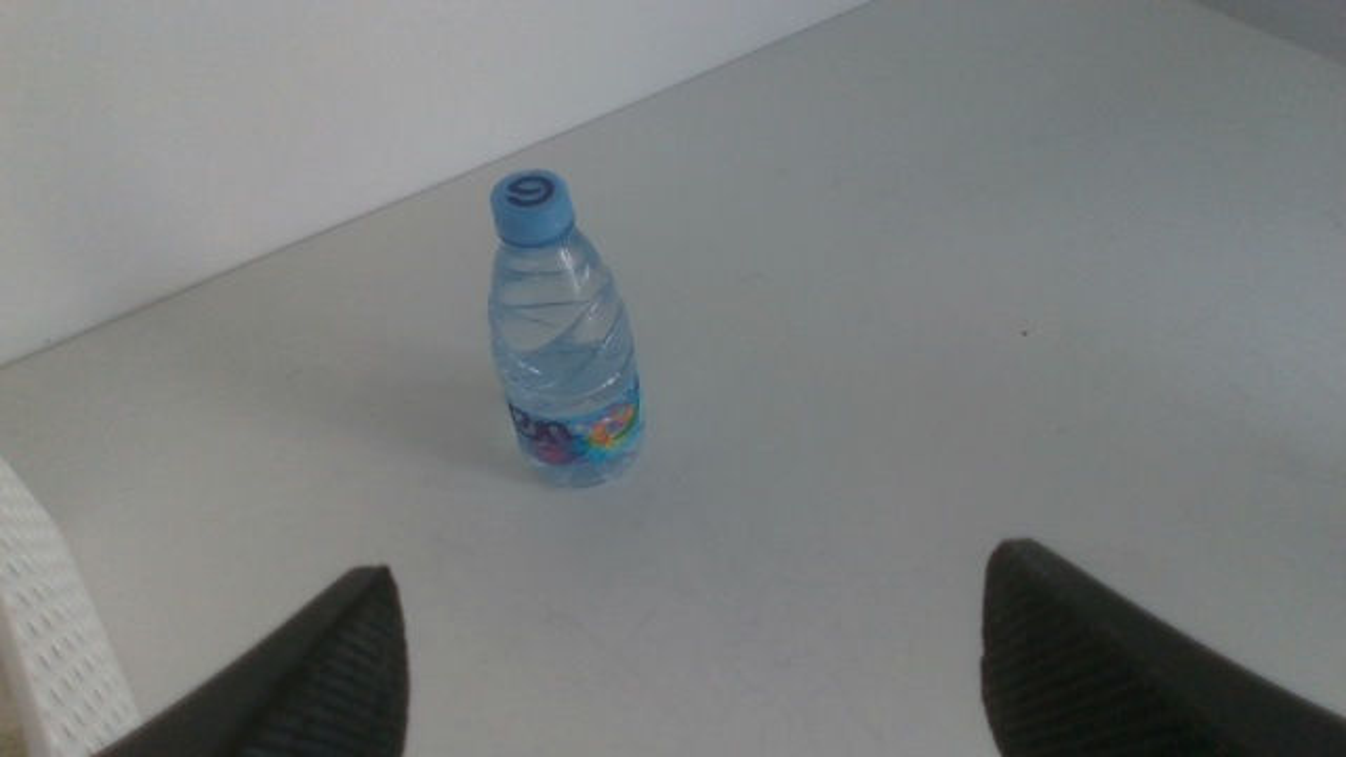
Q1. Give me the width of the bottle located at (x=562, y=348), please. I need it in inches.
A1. About 2.4 in

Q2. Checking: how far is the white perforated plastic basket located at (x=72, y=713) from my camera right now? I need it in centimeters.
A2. About 34.9 cm

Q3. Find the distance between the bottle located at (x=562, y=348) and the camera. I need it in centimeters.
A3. About 42.3 cm

